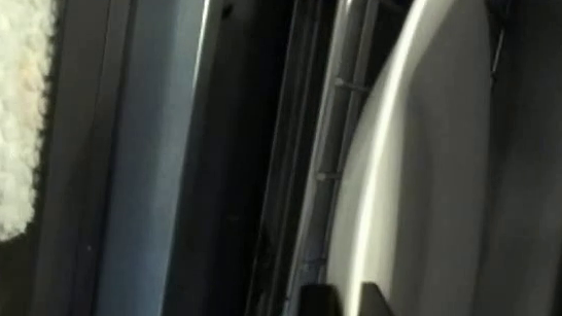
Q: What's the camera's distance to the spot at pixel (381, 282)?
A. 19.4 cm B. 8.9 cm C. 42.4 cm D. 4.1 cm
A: A. 19.4 cm
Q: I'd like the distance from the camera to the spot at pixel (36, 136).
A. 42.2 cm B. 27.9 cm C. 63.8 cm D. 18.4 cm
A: D. 18.4 cm
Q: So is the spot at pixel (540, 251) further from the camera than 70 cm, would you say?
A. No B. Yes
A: A. No
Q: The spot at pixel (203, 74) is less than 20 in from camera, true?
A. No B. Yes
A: B. Yes
